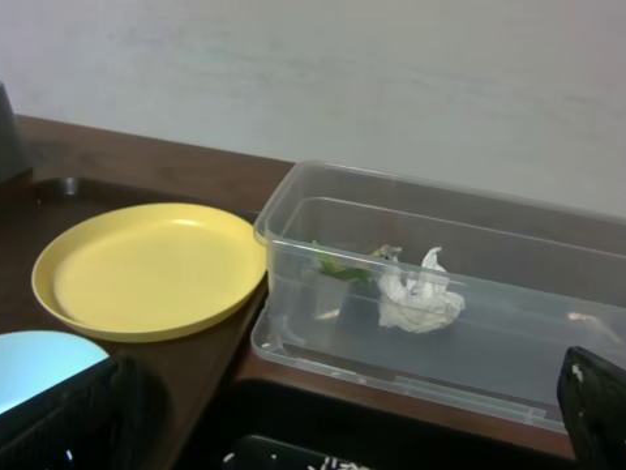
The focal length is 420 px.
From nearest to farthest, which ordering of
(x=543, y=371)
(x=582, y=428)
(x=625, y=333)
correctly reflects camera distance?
(x=582, y=428) → (x=625, y=333) → (x=543, y=371)

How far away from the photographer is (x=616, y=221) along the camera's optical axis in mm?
329

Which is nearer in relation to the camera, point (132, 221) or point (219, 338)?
point (219, 338)

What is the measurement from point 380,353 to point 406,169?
351mm

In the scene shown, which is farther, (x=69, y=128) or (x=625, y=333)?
(x=69, y=128)

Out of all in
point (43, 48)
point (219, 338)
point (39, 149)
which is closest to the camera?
point (219, 338)

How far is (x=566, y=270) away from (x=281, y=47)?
433 millimetres

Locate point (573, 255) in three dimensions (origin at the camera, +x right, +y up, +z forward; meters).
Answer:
(0.224, -0.017, 0.346)

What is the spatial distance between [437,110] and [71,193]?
0.451 m

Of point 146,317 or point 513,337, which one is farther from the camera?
point 146,317

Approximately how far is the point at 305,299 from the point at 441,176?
0.370 meters

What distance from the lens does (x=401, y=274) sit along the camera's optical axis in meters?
0.254

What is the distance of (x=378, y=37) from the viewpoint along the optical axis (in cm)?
52.2

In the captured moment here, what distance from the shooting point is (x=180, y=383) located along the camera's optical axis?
0.950 feet

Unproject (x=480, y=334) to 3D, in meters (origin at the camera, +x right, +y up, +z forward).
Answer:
(0.110, -0.065, 0.270)

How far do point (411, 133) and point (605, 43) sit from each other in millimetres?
245

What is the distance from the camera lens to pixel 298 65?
56.3 centimetres

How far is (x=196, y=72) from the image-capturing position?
60.2 centimetres

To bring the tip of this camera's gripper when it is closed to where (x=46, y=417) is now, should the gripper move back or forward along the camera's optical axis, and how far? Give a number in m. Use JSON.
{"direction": "back", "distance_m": 0.022}

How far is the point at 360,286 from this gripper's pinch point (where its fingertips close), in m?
0.177

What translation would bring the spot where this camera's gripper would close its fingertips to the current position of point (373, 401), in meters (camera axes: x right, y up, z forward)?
(0.035, -0.079, 0.191)

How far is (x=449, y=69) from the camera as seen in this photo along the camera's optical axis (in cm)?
51.9

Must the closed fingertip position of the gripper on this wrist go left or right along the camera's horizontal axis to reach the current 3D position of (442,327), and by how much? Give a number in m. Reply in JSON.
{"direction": "right", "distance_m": 0.080}

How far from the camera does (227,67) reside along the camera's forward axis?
588mm

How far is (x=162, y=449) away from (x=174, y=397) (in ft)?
0.117

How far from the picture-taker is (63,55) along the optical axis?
0.639 meters

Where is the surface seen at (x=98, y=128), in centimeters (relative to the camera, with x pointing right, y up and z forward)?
(-33.5, 16.7, 68.5)
